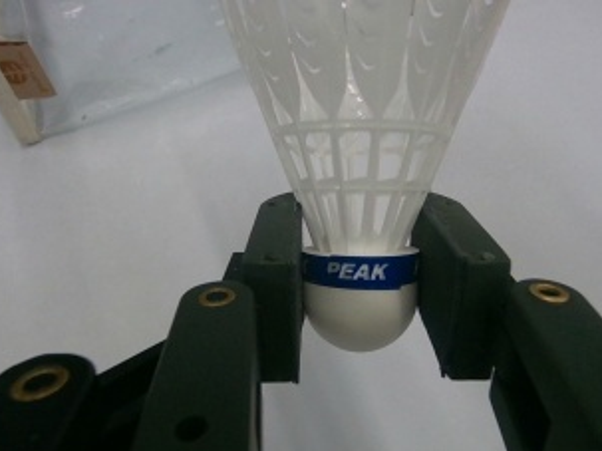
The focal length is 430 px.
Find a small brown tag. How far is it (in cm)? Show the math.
Pixel: (12, 54)
Endpoints: (6, 76), (36, 59)
Span in the image = √((36 - 6)² + (76 - 59)²) = 34 px
Actual span ≈ 1.7 cm
Distance = focal length × actual span / span in the image = 430 × 1.7 / 34 = 21.5 cm
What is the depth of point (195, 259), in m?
0.21
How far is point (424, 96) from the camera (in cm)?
8.0
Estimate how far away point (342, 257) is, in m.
0.09
